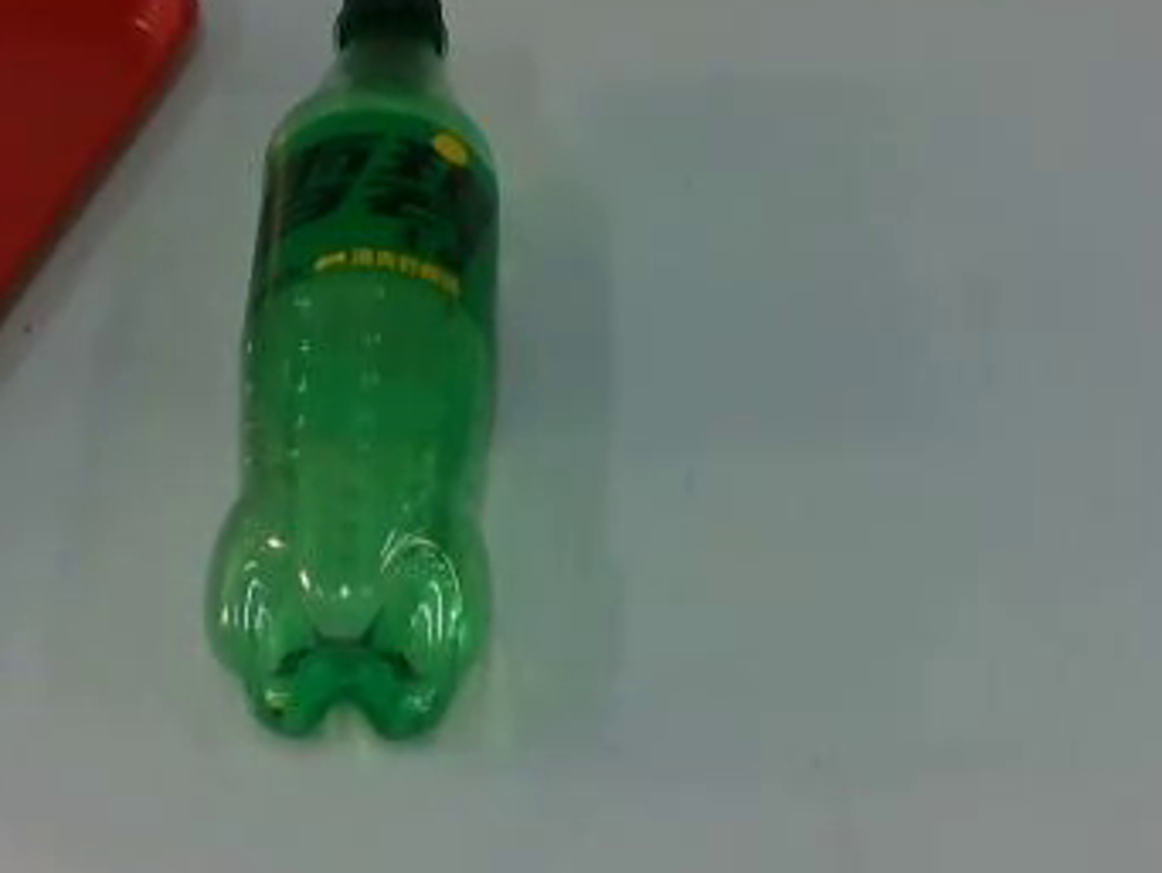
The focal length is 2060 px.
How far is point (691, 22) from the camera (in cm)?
63.5
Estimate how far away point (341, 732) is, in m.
0.469
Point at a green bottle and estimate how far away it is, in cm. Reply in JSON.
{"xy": [351, 579], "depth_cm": 44.1}
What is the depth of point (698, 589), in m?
0.494
